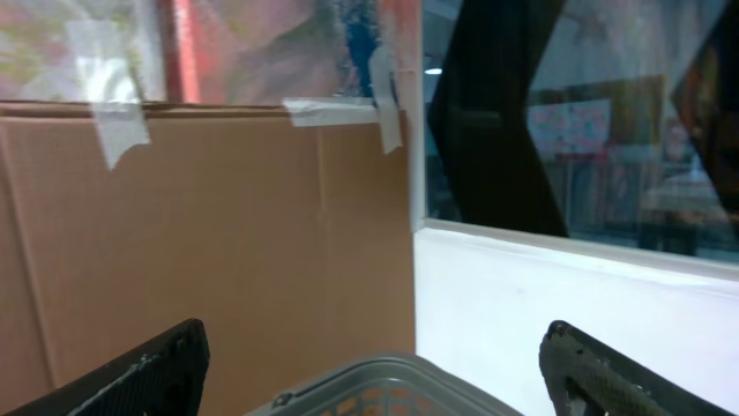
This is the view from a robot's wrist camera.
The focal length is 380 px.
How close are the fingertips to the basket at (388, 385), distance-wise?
16.6 inches
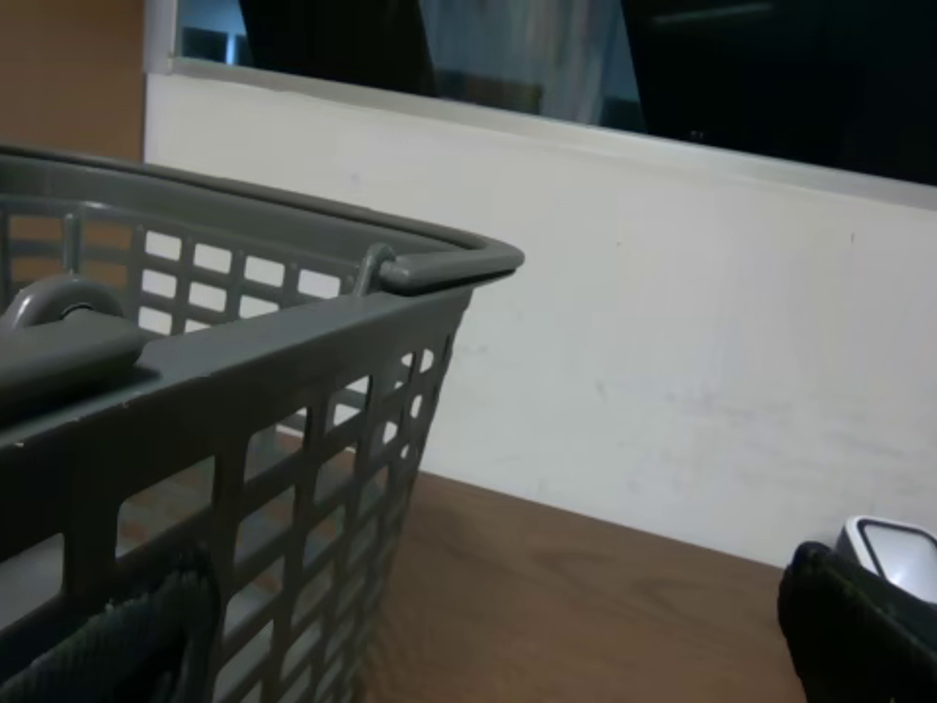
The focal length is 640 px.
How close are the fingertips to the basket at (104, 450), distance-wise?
2.2 inches
